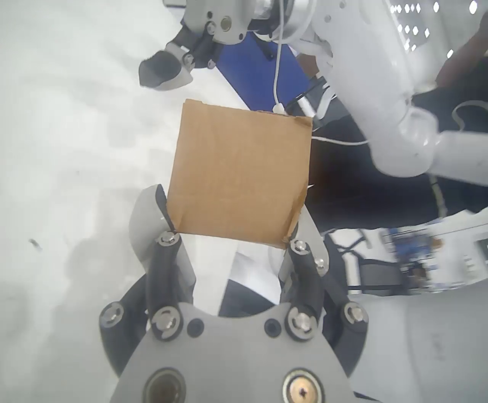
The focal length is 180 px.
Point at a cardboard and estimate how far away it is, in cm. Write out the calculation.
Pixel: (239, 176)
Endpoints: (174, 164), (307, 184)
Span in pixels = sqrt((307 - 174)**2 + (184 - 164)**2) = 134 px
Real span ~ 7.5 cm
Depth = focal length * real span / span in pixels = 180 * 7.5 / 134 = 10.1 cm
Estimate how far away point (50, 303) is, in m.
0.136
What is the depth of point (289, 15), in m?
0.171
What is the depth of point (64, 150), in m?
0.178
